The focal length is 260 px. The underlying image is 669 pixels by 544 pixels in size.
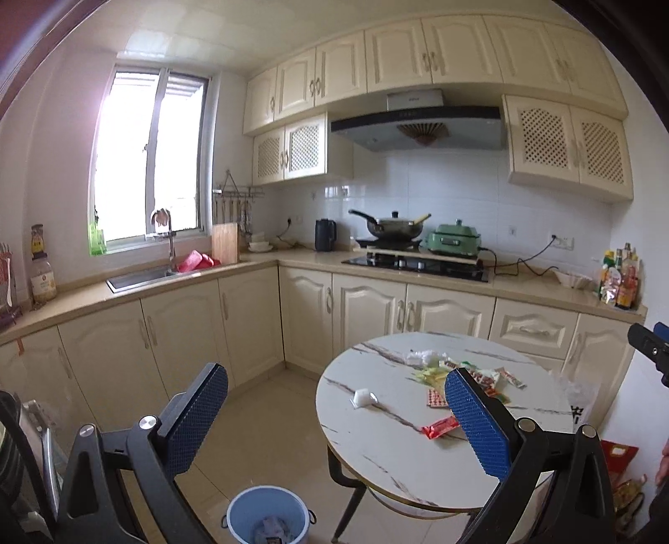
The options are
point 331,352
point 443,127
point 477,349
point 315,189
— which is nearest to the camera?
point 477,349

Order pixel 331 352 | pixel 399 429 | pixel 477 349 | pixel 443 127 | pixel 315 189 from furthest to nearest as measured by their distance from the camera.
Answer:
pixel 315 189
pixel 331 352
pixel 443 127
pixel 477 349
pixel 399 429

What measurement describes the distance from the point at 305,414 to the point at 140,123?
7.400 ft

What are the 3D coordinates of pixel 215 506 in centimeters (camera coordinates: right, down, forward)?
(-49.5, 86.3, 77.5)

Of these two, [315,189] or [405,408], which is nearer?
[405,408]

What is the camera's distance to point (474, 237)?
1.124 metres

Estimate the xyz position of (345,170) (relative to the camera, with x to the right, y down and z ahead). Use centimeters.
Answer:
(6.6, -90.5, 178.1)

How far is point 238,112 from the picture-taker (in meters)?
1.741

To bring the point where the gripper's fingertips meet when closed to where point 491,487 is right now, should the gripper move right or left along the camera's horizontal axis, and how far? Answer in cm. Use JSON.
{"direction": "right", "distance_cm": 20.2}

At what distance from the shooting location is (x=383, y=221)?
1.379 metres

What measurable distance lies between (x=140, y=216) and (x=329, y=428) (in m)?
1.832

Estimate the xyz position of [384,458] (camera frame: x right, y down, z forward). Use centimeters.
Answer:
(6.7, 22.3, 32.0)

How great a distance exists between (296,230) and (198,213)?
33.33 inches

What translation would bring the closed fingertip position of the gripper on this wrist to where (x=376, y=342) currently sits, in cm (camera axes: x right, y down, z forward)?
(10.6, 8.3, 56.3)

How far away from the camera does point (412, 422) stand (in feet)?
1.278

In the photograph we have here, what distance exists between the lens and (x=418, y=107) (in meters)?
1.016

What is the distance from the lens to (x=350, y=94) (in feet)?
4.152

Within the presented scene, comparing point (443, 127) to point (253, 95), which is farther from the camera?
point (253, 95)

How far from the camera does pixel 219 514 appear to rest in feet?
2.420

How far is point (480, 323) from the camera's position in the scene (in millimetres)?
1072

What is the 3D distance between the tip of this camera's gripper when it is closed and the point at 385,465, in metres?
0.270

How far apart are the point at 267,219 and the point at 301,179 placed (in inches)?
20.38

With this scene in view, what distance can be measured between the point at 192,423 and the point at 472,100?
168.0cm

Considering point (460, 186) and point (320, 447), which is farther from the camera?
point (460, 186)

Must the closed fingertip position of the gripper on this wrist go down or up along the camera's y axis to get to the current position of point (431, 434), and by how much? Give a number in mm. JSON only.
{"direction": "down", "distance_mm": 172}

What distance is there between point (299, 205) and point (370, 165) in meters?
0.722

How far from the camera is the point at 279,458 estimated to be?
110.6 centimetres
